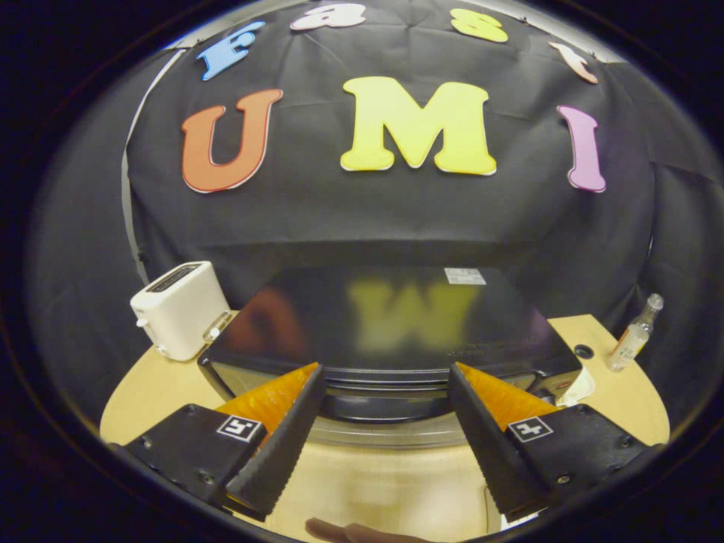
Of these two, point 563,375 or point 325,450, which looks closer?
point 563,375

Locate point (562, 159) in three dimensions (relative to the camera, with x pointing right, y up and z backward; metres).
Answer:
(0.483, 0.335, -0.396)

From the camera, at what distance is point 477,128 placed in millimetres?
421

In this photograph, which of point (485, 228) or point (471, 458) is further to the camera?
point (485, 228)

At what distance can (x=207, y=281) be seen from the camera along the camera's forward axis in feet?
1.565

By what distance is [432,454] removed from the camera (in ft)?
0.719

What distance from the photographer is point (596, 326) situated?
0.401 metres

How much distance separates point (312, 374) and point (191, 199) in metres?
0.657

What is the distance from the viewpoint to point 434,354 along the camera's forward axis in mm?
168

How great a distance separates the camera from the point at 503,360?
0.150m

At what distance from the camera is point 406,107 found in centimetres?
42.2

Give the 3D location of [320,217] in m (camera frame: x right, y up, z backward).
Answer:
(-0.092, 0.136, -0.529)

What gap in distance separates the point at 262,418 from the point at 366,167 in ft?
1.700

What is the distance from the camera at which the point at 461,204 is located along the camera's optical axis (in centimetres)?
49.1

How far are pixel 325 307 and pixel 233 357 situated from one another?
0.107m

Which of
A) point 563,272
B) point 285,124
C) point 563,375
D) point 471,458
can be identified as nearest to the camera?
point 563,375

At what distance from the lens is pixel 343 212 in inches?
20.53

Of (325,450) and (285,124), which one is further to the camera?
(285,124)

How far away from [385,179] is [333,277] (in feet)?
1.001

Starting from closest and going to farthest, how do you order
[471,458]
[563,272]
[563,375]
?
[563,375], [471,458], [563,272]

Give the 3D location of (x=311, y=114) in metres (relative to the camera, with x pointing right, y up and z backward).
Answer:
(-0.127, 0.407, -0.439)

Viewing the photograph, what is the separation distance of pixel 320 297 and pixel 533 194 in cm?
54.0

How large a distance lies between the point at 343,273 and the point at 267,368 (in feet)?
0.606
